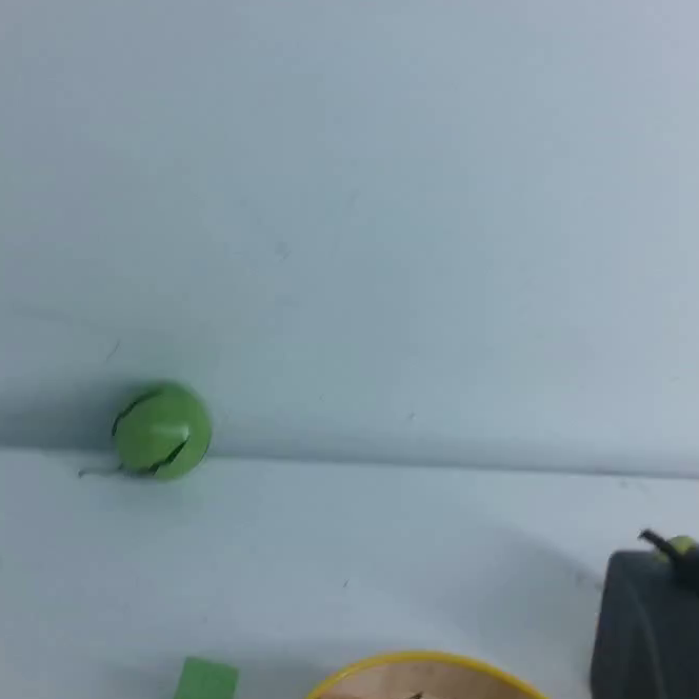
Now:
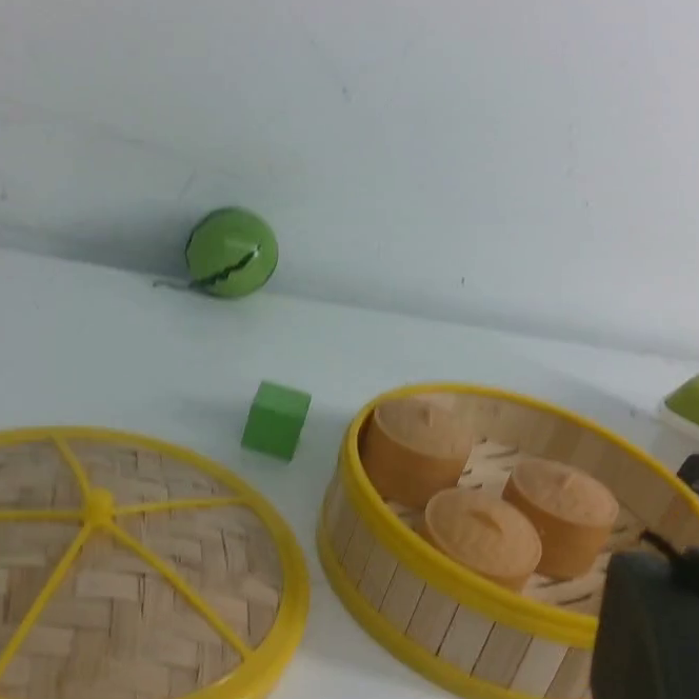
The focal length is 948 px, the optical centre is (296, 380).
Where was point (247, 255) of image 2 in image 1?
[178, 445]
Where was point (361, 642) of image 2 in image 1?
out of view
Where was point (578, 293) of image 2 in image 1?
[535, 420]
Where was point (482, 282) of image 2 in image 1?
[433, 418]
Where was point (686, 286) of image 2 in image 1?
[650, 407]
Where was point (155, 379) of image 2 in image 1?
[72, 625]
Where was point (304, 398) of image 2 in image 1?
[231, 675]
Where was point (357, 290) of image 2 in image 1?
[299, 434]
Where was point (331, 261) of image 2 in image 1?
[269, 412]
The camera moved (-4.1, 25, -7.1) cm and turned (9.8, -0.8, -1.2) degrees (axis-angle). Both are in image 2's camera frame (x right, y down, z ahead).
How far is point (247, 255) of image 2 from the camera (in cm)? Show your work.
Match in image 1: (178, 445)
Lens distortion: small
Corrected for the turn = (178, 445) rotated by (-9.8, 0.8, 1.2) degrees = (185, 609)
Shift in y = 609 - 255 = 354 px
Pixels from centre = 609 - 380 = 229 px
Depth = (focal length * move down - pixels from centre * move ahead) / shift = (948 * 25 - 229 * (-7.1)) / 354 = (23700 - (-1625.9)) / 354 = 25325.9 / 354 = 71.5 cm
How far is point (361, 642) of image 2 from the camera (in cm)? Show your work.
Match in image 1: out of view, so can't triangulate
Estimated depth ≈ 47.0 cm
